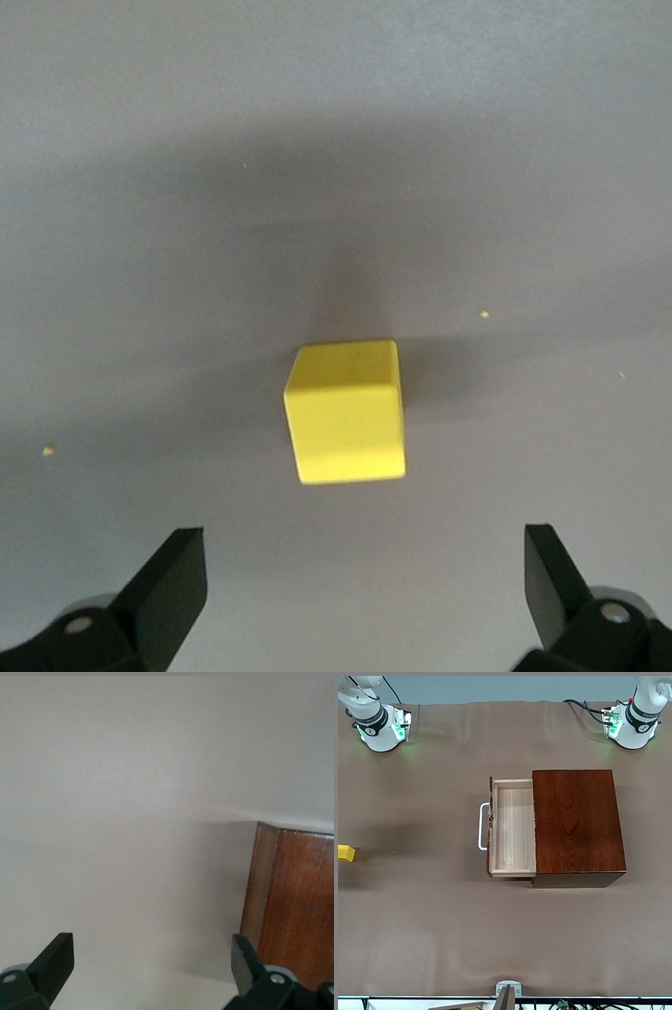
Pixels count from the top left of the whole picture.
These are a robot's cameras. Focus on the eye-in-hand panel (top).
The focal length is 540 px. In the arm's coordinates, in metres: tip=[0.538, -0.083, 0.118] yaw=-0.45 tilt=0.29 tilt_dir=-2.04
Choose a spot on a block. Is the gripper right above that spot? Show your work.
Block: at (349, 410)
Where the gripper would land: (376, 400)
Offset right in the image: about -0.013 m
Offset up in the image: about -0.006 m
Image right, in the arm's axes = (cos(yaw), sin(yaw)) = (cos(-0.45), sin(-0.45)) = (0.900, -0.435)
Image up, in the arm's axes = (-sin(yaw), cos(yaw)) = (0.435, 0.900)
Move = offset right * image right + offset up * image up = -0.013 * (0.900, -0.435) + (-0.006) * (0.435, 0.900) = (-0.014, 0.000) m
Goal = tip + move = (0.538, -0.083) + (-0.014, 0.000) = (0.524, -0.083) m
Distance to move = sqrt((-0.014)^2 + 0.000^2) = 0.014 m
Lined up (within 0.02 m)? 0.014 < 0.02, so yes
